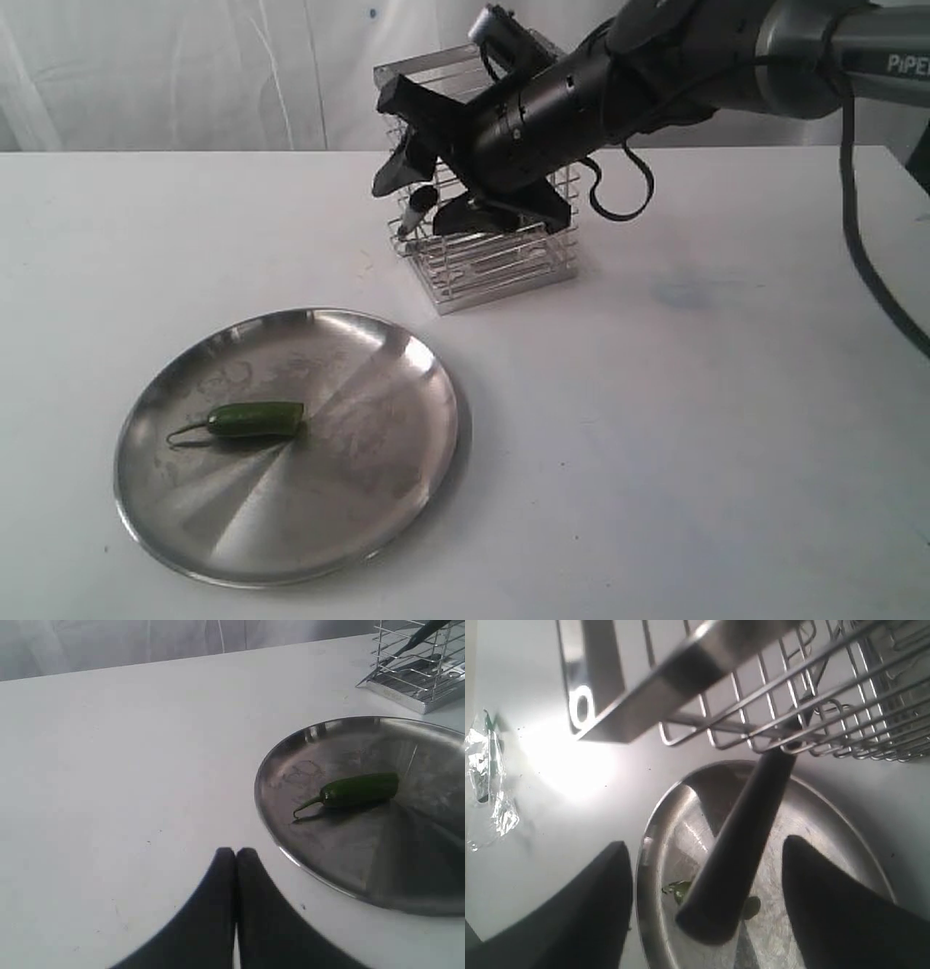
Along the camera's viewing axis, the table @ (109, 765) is 16.9 inches out.
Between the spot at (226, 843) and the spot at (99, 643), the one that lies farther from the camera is the spot at (99, 643).
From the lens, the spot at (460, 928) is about 9.3 inches away.
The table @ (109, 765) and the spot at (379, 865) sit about 12.3 inches from each other.
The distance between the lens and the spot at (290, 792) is 14.0 inches.
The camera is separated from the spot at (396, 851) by 11.5 inches.
